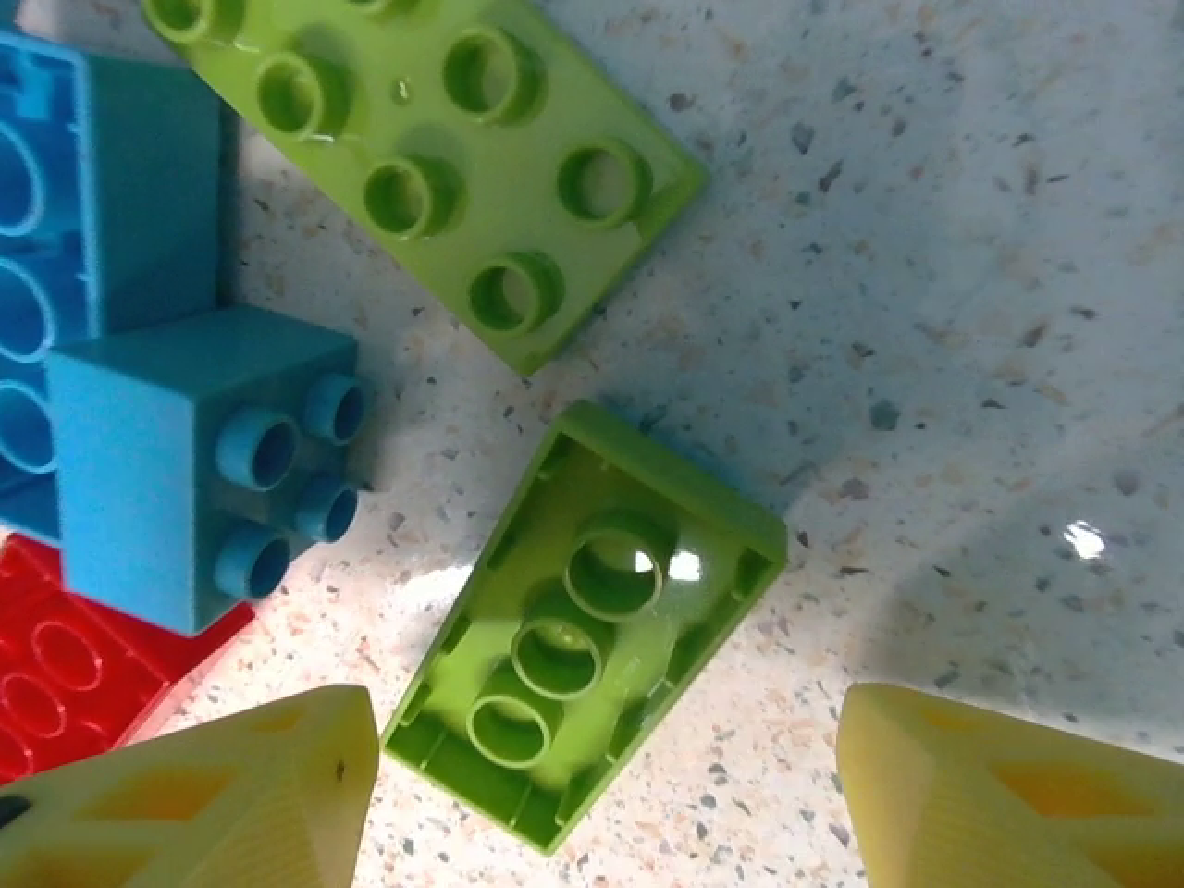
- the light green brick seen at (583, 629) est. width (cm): 3.1
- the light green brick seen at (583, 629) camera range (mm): 96
